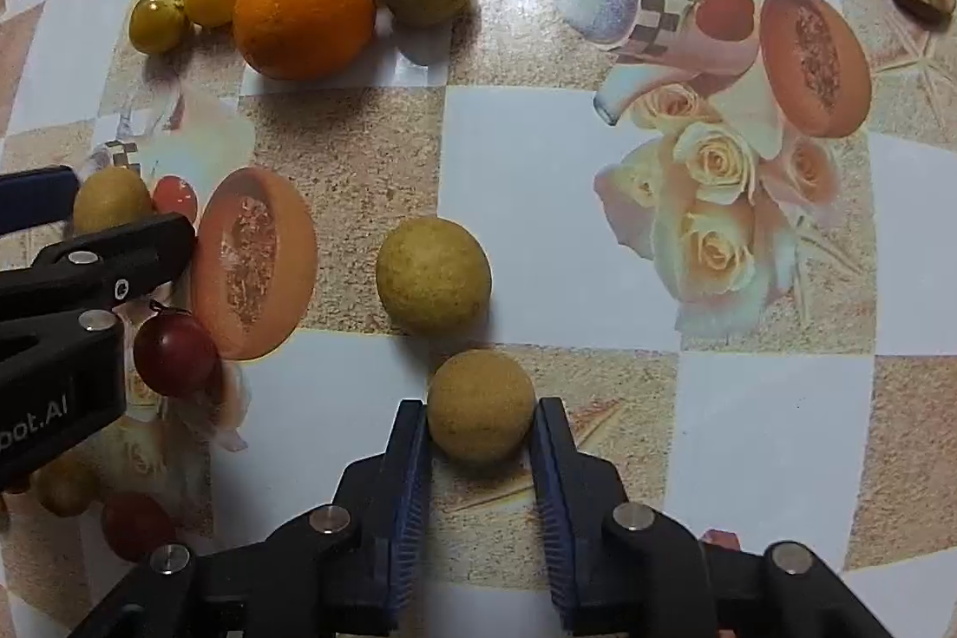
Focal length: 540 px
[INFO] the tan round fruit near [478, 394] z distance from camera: 112 millimeters
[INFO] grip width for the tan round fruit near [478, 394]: 23 millimeters
